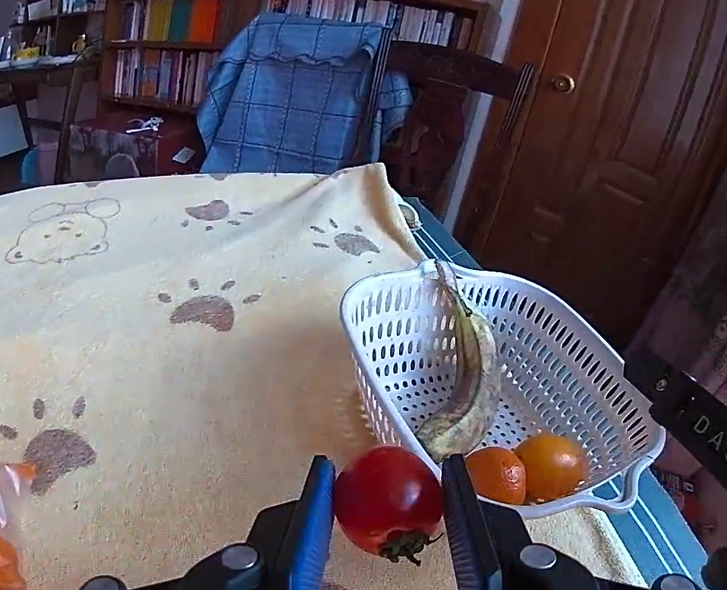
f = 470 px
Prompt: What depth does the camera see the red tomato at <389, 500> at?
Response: 10.5 cm

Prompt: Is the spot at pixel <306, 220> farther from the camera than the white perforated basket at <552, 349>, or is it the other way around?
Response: the spot at pixel <306, 220>

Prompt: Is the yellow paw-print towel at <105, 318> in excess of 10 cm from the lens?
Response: yes

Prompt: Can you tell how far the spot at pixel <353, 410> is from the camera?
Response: 27.8 cm

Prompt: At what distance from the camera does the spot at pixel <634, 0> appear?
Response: 108.4 cm

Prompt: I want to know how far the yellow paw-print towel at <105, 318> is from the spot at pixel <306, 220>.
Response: 22.0 cm

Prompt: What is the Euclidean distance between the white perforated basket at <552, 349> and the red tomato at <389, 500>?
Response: 23.0 cm

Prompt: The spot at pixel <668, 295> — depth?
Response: 121.2 cm

